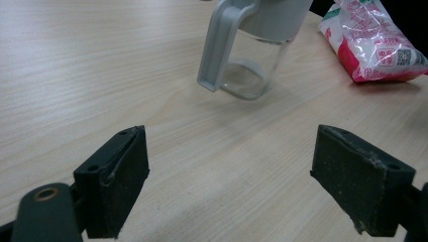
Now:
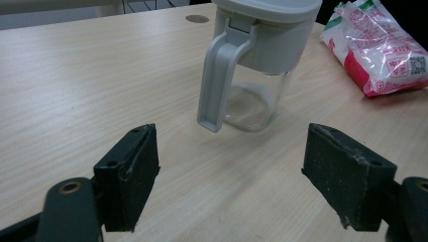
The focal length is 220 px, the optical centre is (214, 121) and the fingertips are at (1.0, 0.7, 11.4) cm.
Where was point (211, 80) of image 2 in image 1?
[214, 39]
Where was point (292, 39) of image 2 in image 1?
[293, 9]
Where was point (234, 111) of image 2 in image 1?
[231, 80]
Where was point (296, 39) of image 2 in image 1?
[297, 10]
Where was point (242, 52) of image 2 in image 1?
[245, 15]
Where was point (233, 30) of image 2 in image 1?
out of view
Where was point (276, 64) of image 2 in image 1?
[276, 31]
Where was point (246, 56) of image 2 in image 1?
[248, 22]
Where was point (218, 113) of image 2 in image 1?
[217, 74]
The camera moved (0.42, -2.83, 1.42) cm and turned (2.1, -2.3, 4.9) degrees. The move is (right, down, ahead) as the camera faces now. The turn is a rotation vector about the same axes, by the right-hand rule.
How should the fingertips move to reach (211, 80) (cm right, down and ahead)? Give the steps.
In image 1: (214, 39)
Lens distortion: small
Without the rotation = (214, 39) rotated by (-2.1, 2.3, -4.9) degrees = (216, 48)
Disparity in y = 48 - 80 = -32 px
Pixels from centre = 48 - 121 = -73 px
Depth = (focal length * move down - pixels from centre * move ahead) / disparity = (220 * (-2.83) - (-73) * 1.42) / (-32) = (-622.6 - (-103.66)) / (-32) = -518.94 / (-32) = 16.2 cm
Right of the camera = (x - centre x) * depth / focal length = (211 - 214) * 16.2 / 220 = -0.2 cm
Down from the camera = (y - centre y) * depth / focal length = (80 - 121) * 16.2 / 220 = -3.0 cm
Offset = (right, down, depth) - fingertips = (-0.2, -3.0, 16.2) - (1.0, 0.7, 11.4) = (-1.2, -3.7, 4.8) cm
Is that point where the fingertips would close? no
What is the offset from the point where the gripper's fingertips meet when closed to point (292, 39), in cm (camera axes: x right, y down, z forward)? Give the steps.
In image 1: (293, 9)
Lens distortion: small
Without the rotation = (293, 9) rotated by (-2.1, 2.3, -4.9) degrees = (292, 11)
Disparity in y = 11 - 39 = -28 px
Pixels from centre = 11 - 121 = -110 px
Depth = (focal length * move down - pixels from centre * move ahead) / disparity = (220 * (-2.83) - (-110) * 1.42) / (-28) = (-622.6 - (-156.2)) / (-28) = -466.4 / (-28) = 16.7 cm
Right of the camera = (x - centre x) * depth / focal length = (292 - 214) * 16.7 / 220 = 5.9 cm
Down from the camera = (y - centre y) * depth / focal length = (39 - 121) * 16.7 / 220 = -6.2 cm
Offset = (right, down, depth) - fingertips = (5.9, -6.2, 16.7) - (1.0, 0.7, 11.4) = (4.9, -6.9, 5.3) cm
Is that point where the fingertips would close? no
